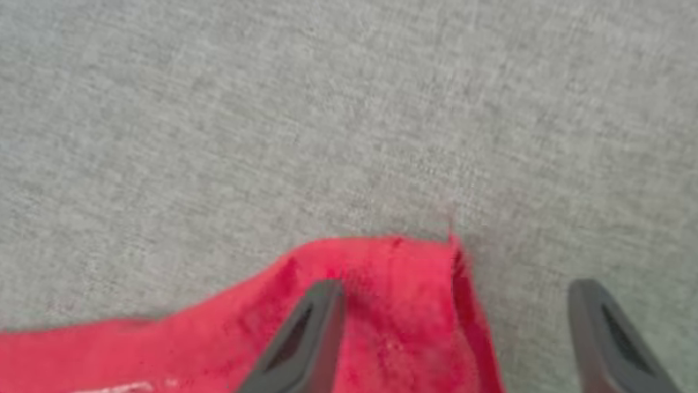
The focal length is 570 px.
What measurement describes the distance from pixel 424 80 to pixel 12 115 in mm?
102

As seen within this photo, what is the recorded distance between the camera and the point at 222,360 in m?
0.124

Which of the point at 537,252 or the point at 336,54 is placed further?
the point at 336,54

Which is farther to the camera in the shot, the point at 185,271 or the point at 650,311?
the point at 185,271

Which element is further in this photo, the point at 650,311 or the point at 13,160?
the point at 13,160

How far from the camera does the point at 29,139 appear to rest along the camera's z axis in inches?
5.95

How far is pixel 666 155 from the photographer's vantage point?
0.113m

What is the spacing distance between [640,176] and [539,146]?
0.074 feet

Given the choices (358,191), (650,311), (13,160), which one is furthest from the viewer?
(13,160)

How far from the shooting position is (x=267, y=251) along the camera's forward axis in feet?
0.425

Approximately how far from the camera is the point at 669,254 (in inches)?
4.25

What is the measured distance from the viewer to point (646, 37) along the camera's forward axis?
0.119 meters

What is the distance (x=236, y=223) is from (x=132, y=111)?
0.126ft

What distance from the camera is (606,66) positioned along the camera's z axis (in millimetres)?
120

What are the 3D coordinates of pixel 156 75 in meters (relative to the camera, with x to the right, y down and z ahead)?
(-0.045, -0.028, 0.146)

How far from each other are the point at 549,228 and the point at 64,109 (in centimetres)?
11.8

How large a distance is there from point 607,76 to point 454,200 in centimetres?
4.3

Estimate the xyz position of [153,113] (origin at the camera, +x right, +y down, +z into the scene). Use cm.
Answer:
(-4.5, -1.9, 14.4)

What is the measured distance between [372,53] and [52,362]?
0.330 feet

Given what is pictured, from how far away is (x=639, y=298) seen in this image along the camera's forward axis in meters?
0.108

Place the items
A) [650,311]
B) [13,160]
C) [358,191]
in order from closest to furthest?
1. [650,311]
2. [358,191]
3. [13,160]

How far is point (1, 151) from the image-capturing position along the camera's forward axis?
0.500 ft

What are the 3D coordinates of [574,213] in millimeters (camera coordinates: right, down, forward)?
(48, 3, 115)
